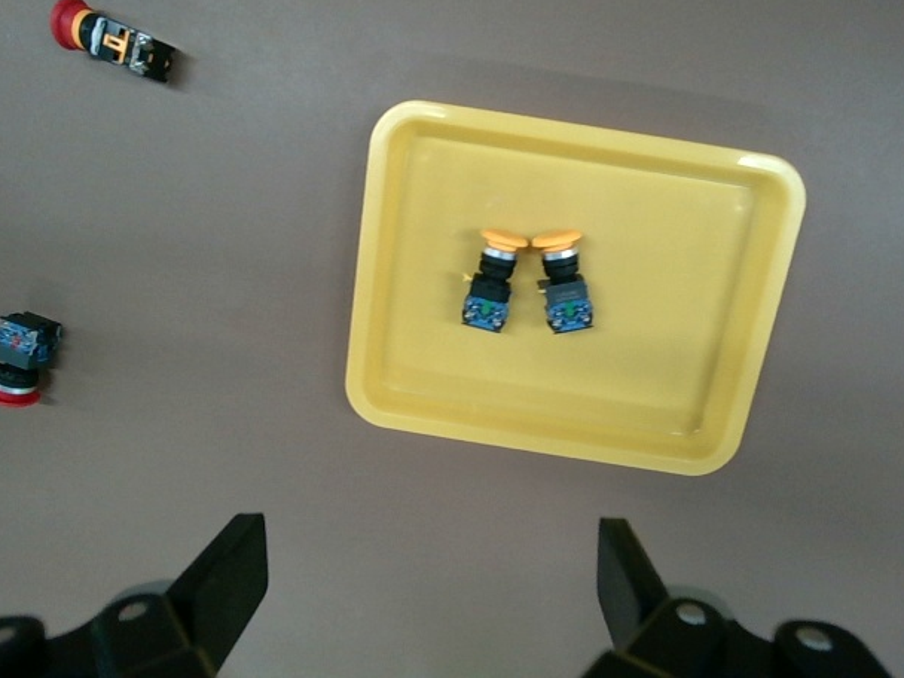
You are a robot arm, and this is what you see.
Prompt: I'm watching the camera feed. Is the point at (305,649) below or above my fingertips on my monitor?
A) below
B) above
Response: A)

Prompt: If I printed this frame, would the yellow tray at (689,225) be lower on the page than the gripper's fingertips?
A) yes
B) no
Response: B)

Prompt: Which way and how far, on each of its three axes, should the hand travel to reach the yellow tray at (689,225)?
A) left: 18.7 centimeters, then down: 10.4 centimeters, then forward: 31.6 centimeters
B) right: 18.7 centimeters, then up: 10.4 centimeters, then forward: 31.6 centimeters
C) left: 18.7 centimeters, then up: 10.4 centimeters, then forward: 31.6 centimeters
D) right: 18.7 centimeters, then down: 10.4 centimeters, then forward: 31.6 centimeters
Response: B)

